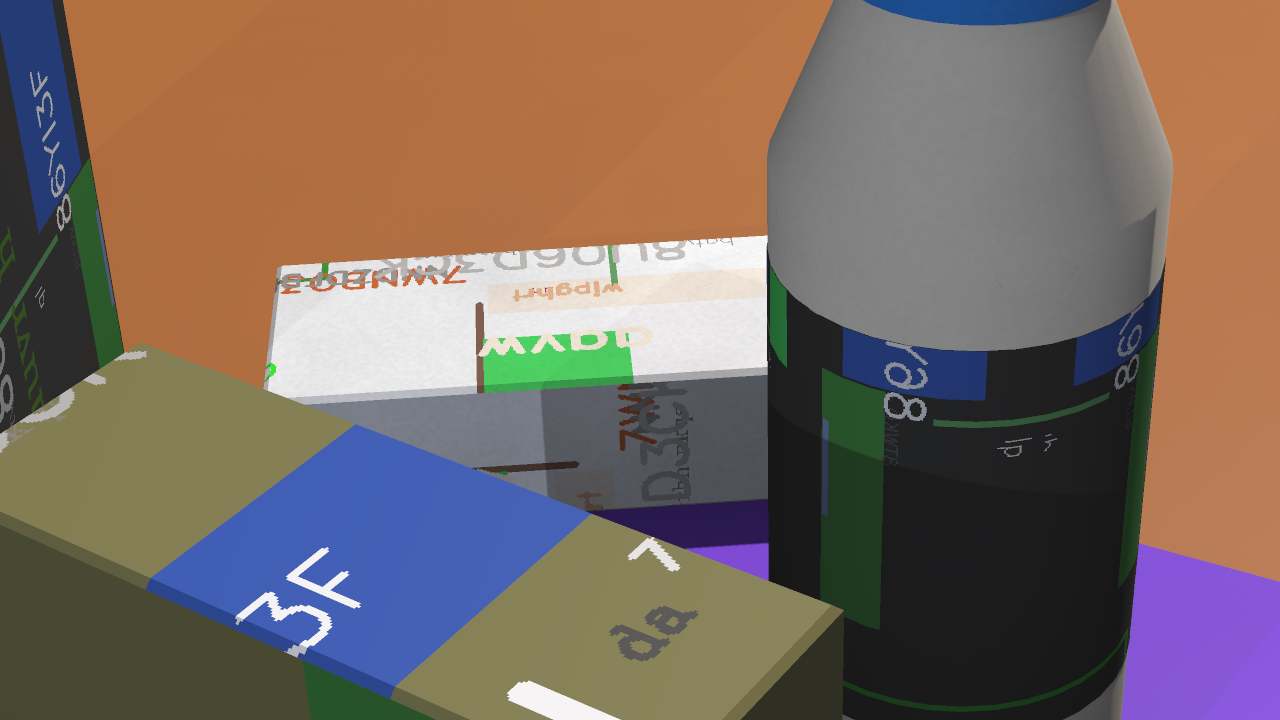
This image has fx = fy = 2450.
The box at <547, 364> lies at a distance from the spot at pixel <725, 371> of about 2.5 cm.
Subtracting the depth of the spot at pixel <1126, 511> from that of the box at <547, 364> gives 6.4 cm.
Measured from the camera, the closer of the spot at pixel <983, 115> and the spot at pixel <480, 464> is the spot at pixel <983, 115>.
